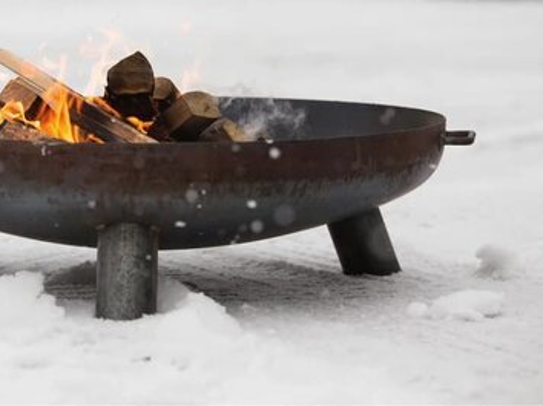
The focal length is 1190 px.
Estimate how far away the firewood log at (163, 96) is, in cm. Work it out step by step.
Endpoints: (162, 76), (162, 112)
Real span: about 9.2 cm
Span in pixels = 112 - 76 = 36 px
Distance from the camera = focal length * real span / span in pixels = 1190 * 9.2 / 36 = 304.1 cm
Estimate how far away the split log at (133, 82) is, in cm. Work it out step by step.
Endpoints: (137, 51), (138, 119)
Real span: about 16.7 cm
Span in pixels = sqrt((138 - 137)^2 + (119 - 51)^2) = 68 px
Distance from the camera = focal length * real span / span in pixels = 1190 * 16.7 / 68 = 292.2 cm
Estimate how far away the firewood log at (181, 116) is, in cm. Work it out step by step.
Endpoints: (159, 141), (210, 94)
Real span: about 16.5 cm
Span in pixels = sqrt((210 - 159)^2 + (141 - 94)^2) = 69 px
Distance from the camera = focal length * real span / span in pixels = 1190 * 16.5 / 69 = 284.6 cm
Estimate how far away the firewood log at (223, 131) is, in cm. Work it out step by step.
Endpoints: (200, 134), (252, 136)
Real span: about 12.3 cm
Span in pixels = sqrt((252 - 200)^2 + (136 - 134)^2) = 52 px
Distance from the camera = focal length * real span / span in pixels = 1190 * 12.3 / 52 = 281.5 cm
